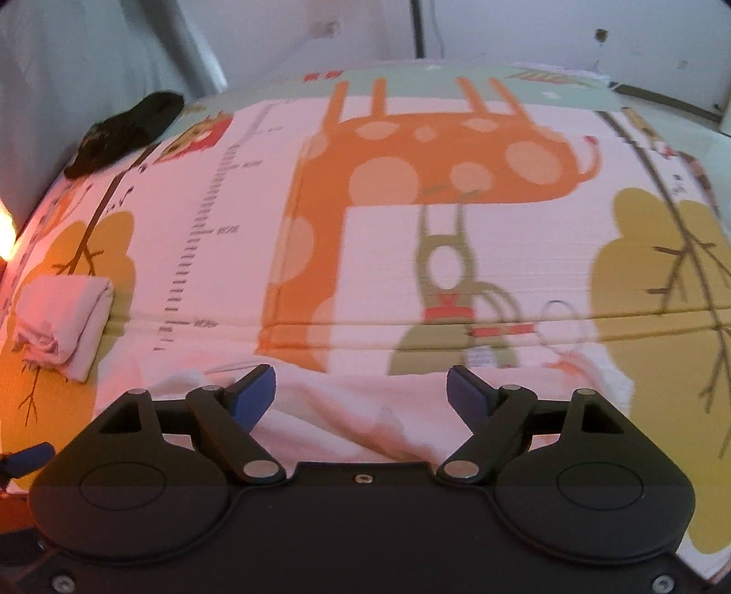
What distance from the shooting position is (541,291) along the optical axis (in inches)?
10.85

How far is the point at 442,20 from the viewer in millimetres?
1113

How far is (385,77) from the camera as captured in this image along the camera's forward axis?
552mm

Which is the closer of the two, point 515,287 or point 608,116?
point 515,287

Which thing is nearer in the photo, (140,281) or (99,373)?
(99,373)

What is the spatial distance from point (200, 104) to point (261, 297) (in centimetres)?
62.4

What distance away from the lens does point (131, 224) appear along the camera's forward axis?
0.40 metres

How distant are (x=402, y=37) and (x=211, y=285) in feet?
4.99

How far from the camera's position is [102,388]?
283 mm

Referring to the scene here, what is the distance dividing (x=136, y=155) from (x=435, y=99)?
1.913 feet

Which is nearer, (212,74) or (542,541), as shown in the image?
(542,541)

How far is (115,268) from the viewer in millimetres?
365

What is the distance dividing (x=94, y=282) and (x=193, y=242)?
0.14 meters

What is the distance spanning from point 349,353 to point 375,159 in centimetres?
23.3

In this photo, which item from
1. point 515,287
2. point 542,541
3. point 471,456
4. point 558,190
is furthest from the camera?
point 558,190

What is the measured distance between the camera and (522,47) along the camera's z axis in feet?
3.88

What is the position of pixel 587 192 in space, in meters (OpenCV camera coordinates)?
(0.259, -0.111, 0.321)

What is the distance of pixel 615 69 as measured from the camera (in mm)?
1158

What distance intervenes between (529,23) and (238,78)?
4.780 ft

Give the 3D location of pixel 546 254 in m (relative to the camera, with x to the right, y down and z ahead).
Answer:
(0.175, -0.033, 0.292)

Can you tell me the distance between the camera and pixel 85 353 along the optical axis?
0.29m

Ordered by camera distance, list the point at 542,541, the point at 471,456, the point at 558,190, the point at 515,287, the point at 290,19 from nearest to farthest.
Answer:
1. the point at 542,541
2. the point at 471,456
3. the point at 515,287
4. the point at 558,190
5. the point at 290,19

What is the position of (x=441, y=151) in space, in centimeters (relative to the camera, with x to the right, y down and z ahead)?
(9.3, -16.4, 37.5)
